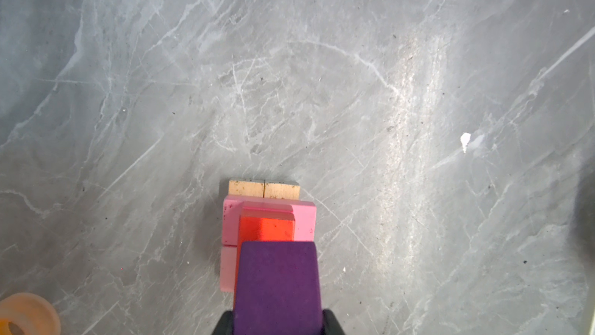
The gripper tips — how far from the red brick at (x=267, y=228), in centimetres? Number only.
4.8

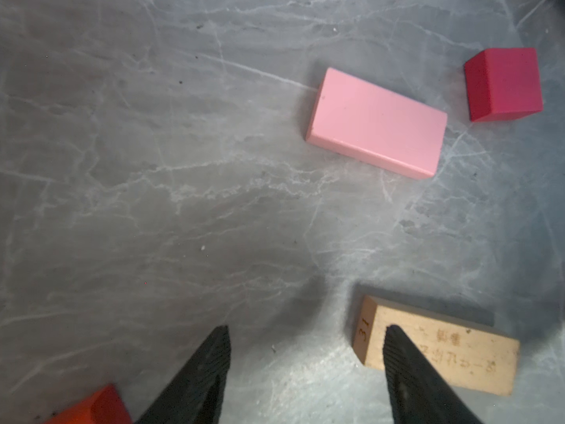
The gripper tips — how far from the tan slab, in centimetres? Number only.
7.0

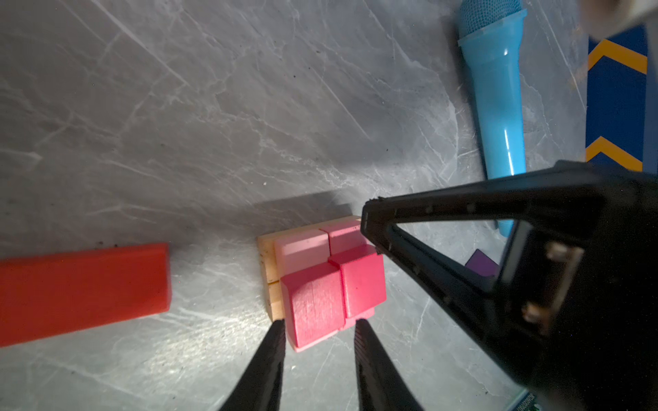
The gripper tips — how far from the blue microphone-shaped tube at (x=492, y=96), in centimetres? Number only.
24.8

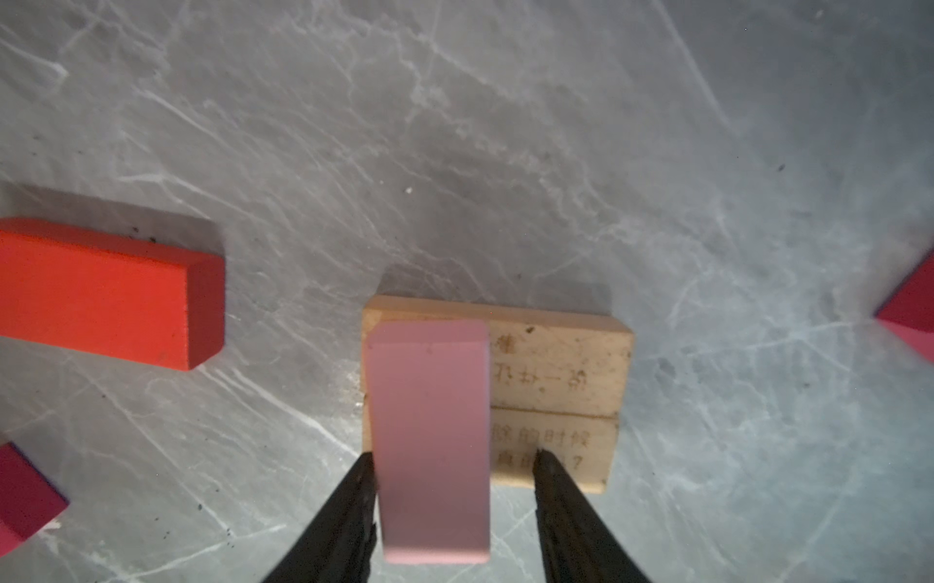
The gripper tips — how far from the red wooden brick at (x=101, y=298), in centimetres? Number only.
10.6

